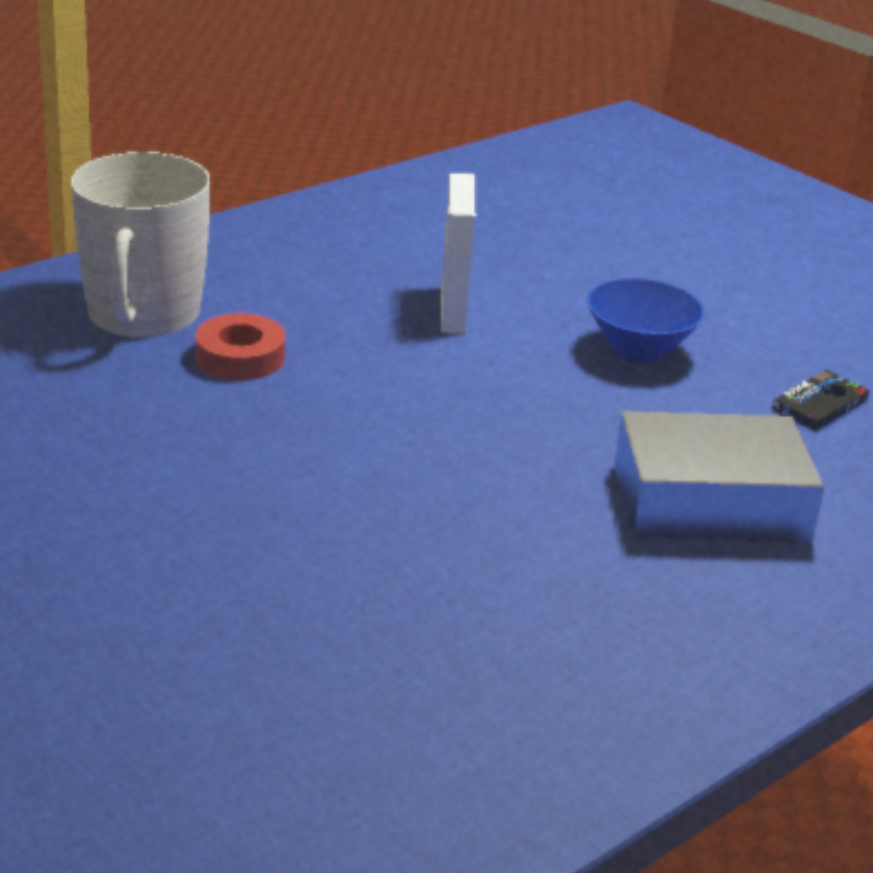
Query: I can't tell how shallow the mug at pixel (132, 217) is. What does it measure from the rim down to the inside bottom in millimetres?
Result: 104
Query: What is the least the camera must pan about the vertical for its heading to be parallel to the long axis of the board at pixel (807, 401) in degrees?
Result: 43
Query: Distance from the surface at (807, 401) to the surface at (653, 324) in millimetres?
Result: 134
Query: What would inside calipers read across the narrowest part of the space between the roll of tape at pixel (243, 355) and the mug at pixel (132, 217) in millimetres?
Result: 25
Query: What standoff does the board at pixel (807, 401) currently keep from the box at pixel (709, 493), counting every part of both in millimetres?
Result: 60
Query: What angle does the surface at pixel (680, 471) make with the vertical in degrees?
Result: 88
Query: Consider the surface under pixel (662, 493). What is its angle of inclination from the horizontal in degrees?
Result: 89
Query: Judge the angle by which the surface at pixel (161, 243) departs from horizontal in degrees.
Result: 88
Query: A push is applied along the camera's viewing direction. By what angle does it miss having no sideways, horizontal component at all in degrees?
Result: 57
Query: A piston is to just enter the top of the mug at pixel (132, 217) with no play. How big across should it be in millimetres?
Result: 97
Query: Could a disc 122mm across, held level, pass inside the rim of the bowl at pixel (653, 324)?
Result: no
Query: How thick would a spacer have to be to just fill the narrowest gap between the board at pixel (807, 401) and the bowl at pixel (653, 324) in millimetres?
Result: 74
